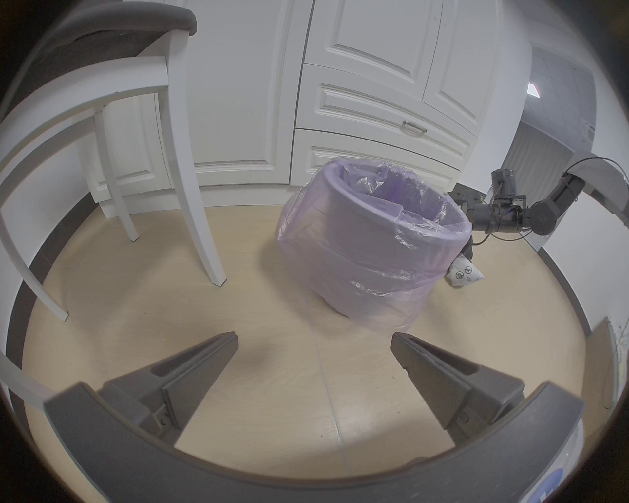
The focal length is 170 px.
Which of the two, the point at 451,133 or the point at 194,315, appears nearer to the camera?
the point at 194,315

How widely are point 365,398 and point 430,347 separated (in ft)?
0.84

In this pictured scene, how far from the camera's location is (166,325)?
248 millimetres

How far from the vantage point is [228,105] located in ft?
1.07

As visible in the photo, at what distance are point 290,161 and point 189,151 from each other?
364mm

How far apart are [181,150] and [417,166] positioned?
2.412 feet

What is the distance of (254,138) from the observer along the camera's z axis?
0.41m

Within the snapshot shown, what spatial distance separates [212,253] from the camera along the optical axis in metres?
0.28

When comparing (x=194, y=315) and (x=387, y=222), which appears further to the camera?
(x=194, y=315)

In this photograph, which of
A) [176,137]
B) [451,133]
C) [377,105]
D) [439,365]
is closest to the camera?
[439,365]

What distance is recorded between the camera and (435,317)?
13.40 inches

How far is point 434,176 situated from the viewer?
61.1 centimetres

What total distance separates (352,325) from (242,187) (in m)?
0.52

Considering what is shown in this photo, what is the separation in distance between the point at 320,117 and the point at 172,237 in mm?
549

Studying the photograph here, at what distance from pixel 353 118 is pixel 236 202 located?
46.9cm

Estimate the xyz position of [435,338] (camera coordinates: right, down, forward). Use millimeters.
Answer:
(270, 192, 302)

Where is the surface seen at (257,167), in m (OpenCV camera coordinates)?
(-0.176, -0.261, 0.477)

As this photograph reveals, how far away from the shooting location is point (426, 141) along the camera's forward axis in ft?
1.61

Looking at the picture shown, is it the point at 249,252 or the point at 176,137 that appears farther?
the point at 249,252

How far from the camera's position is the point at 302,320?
31.0cm

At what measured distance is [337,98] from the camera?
36.7 cm

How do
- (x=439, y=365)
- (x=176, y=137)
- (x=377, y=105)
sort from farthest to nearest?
(x=377, y=105), (x=176, y=137), (x=439, y=365)

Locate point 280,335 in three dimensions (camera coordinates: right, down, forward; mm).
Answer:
(-61, 150, 284)
